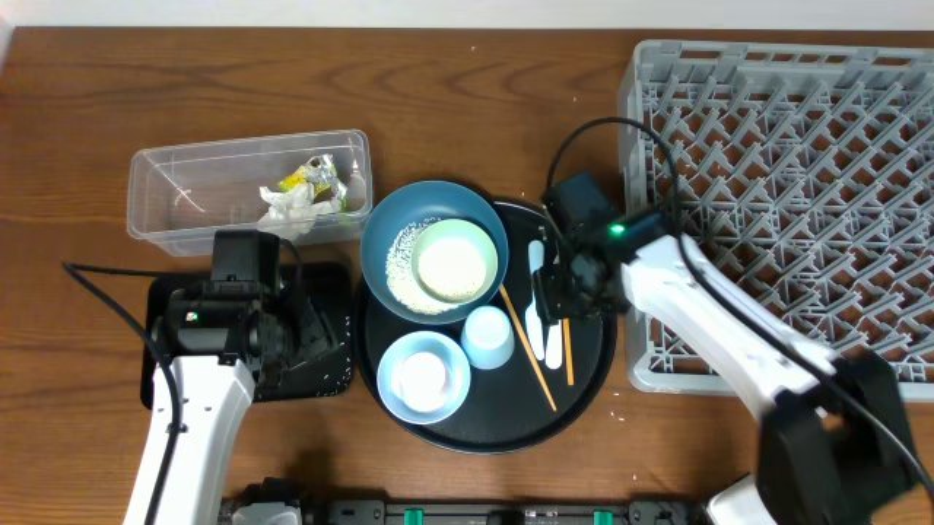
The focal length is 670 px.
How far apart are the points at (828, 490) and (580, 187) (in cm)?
34.2
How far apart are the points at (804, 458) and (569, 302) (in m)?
0.356
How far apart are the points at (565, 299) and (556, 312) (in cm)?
1.9
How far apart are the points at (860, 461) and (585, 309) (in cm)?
33.6
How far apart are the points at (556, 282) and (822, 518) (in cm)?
37.9
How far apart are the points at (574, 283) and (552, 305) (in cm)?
4.3
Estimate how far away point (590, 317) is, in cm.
76.1
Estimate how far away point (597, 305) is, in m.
0.731
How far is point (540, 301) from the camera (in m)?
0.771
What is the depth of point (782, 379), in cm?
45.1
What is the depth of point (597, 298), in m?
0.705
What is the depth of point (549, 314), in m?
0.748
